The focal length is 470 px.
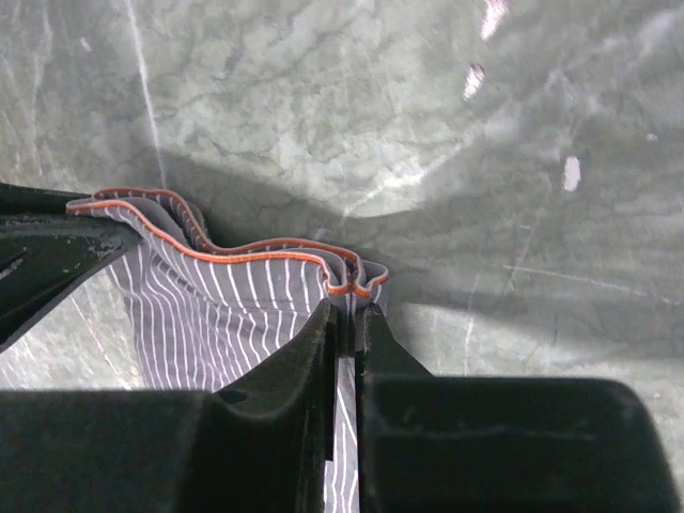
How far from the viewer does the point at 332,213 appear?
155 mm

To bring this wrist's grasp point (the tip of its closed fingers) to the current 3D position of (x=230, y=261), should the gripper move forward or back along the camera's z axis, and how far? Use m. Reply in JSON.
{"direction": "forward", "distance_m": 0.020}

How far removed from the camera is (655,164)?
94mm

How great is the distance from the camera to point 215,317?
0.213 metres

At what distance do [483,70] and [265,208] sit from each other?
0.311 ft

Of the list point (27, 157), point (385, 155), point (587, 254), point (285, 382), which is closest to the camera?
point (285, 382)

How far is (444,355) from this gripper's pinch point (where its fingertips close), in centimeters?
3.5

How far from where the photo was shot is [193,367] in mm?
250

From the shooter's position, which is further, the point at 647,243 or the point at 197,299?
the point at 197,299

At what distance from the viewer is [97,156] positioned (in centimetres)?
22.5

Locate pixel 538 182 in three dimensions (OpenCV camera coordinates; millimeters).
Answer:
(48, -18, 110)

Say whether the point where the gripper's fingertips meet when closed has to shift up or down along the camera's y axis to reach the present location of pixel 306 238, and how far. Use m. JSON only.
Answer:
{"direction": "up", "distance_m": 0.024}

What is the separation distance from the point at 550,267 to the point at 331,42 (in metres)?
0.084

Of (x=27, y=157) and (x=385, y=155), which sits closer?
(x=385, y=155)

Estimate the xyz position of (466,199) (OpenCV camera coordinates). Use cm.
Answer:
(3.4, -1.6, 12.4)

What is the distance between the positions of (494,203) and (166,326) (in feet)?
0.616

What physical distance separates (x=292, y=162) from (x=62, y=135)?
0.484ft

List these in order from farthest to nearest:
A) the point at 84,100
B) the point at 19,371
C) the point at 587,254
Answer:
the point at 19,371 > the point at 84,100 > the point at 587,254

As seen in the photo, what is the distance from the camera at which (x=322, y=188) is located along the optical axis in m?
0.152

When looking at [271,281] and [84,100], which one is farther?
[84,100]

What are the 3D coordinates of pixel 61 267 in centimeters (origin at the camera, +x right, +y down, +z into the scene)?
(-11.4, 0.5, 19.5)

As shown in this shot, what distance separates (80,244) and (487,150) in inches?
6.42

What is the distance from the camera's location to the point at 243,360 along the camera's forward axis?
0.216 m

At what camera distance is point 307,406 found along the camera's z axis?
68mm

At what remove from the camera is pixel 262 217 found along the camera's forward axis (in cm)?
17.7

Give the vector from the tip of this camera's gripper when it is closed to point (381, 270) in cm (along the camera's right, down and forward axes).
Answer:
(0.9, -1.3, 0.3)

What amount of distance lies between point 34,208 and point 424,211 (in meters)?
0.157
